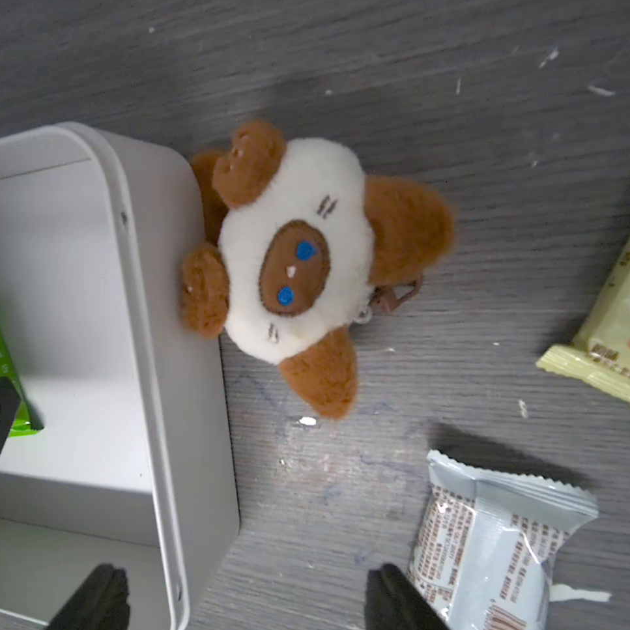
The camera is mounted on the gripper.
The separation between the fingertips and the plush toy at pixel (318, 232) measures 9.2 cm.
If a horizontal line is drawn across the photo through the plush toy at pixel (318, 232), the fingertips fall below it.
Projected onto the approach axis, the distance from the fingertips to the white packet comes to 5.0 cm.
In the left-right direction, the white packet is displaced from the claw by 8.5 cm to the right.
